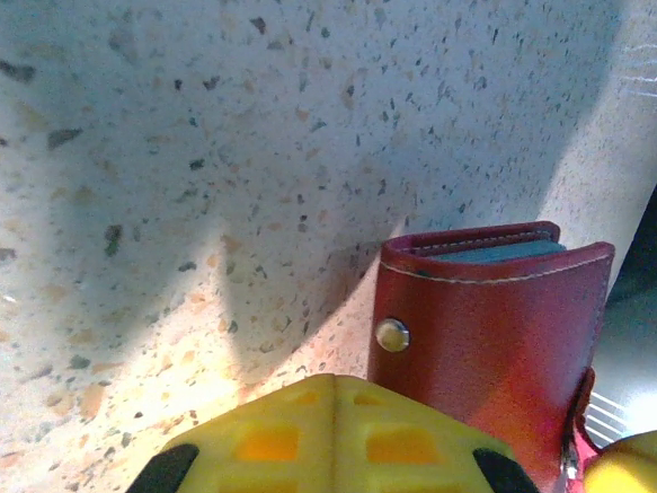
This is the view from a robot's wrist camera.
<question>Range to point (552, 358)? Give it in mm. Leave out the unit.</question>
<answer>102</answer>
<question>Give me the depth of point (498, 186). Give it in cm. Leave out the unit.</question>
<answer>15.0</answer>
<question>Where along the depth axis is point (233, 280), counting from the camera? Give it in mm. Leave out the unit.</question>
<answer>75</answer>
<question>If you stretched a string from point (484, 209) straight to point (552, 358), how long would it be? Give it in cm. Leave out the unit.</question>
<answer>6.0</answer>
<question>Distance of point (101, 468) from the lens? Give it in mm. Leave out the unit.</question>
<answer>69</answer>
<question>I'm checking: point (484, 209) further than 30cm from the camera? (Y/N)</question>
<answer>N</answer>
